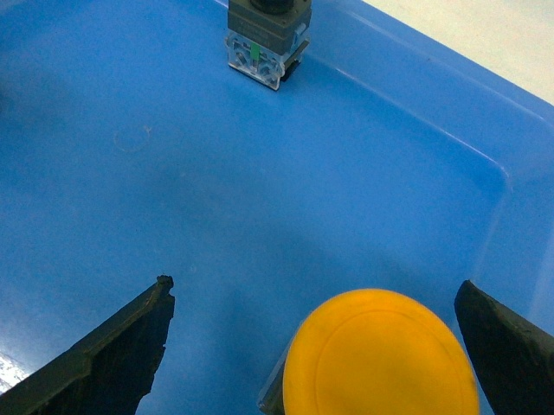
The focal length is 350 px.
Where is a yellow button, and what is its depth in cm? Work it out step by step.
Location: (381, 354)
Endpoints: (286, 351), (463, 351)
Apparent size = 463 - 286 = 177 px
Real size ≈ 3.6 cm
Distance from the camera = focal length × real size / apparent size = 350 × 3.6 / 177 = 7.1 cm
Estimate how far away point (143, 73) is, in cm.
18.6
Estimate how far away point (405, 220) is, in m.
0.171
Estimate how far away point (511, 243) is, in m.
0.159
